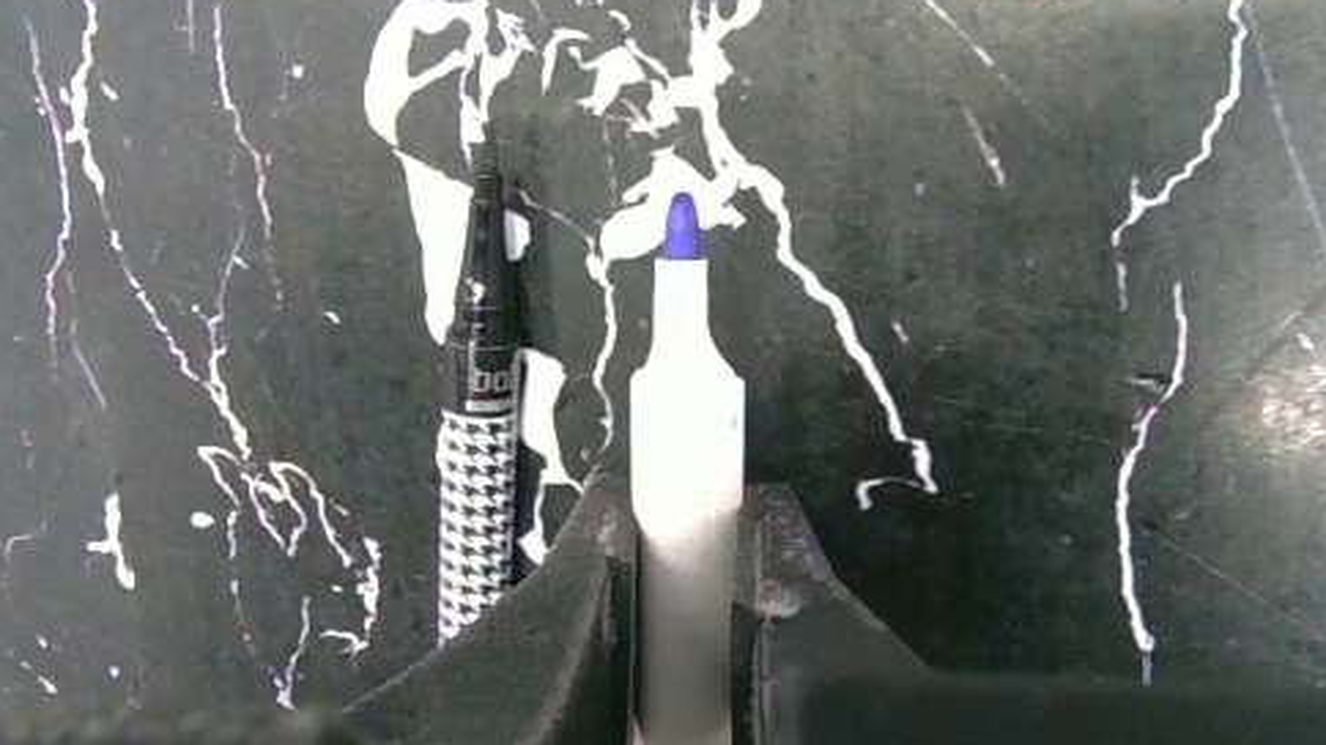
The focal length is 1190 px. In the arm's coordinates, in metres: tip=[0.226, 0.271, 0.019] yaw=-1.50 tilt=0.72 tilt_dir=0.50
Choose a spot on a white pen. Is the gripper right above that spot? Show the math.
White pen: at (686, 445)
Going straight down, the gripper lands at: (716, 496)
Gap right in the image ≈ 0.004 m
Gap up in the image ≈ 0.012 m
Image right, in the arm's axes = (cos(yaw), sin(yaw)) = (cos(-1.50), sin(-1.50)) = (0.071, -0.997)
Image up, in the arm's axes = (-sin(yaw), cos(yaw)) = (0.997, 0.071)
Move = gap right × image right + gap up × image up = 0.004 × (0.071, -0.997) + 0.012 × (0.997, 0.071) = (0.012, -0.003) m
New position = tip + move = (0.226, 0.271) + (0.012, -0.003) = (0.238, 0.268) m
Length of the move = √(0.012² + (-0.003)²) = 0.012 m
Lined up (within 0.02 m)? 0.012 < 0.02, so yes
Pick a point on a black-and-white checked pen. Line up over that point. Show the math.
Black-and-white checked pen: at (478, 497)
Going straight down, the gripper lands at: (716, 496)
Gap right in the image ≈ -0.032 m
Gap up in the image ≈ -0.003 m
Image right, in the arm's axes = (cos(yaw), sin(yaw)) = (cos(-1.50), sin(-1.50)) = (0.071, -0.997)
Image up, in the arm's axes = (-sin(yaw), cos(yaw)) = (0.997, 0.071)
Move = gap right × image right + gap up × image up = -0.032 × (0.071, -0.997) + (-0.003) × (0.997, 0.071) = (-0.005, 0.032) m
New position = tip + move = (0.226, 0.271) + (-0.005, 0.032) = (0.221, 0.303) m
Length of the move = √((-0.005)² + 0.032²) = 0.032 m
Lined up before moving (within 0.02 m)? 0.032 ≥ 0.02, so no
